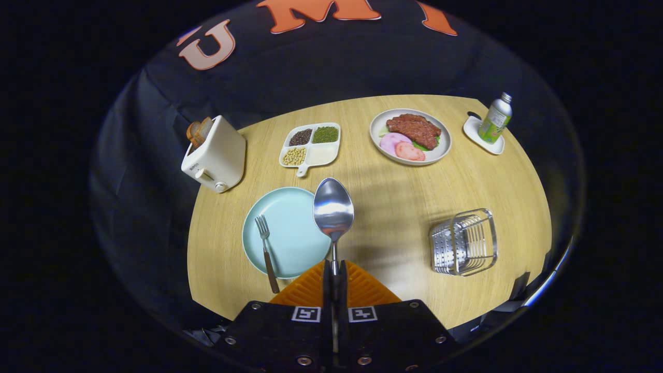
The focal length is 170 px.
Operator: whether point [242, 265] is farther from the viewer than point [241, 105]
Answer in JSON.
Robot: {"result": false}
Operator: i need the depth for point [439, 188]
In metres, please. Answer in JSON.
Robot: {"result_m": 0.319}
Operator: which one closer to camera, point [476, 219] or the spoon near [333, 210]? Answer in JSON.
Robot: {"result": "spoon near [333, 210]"}
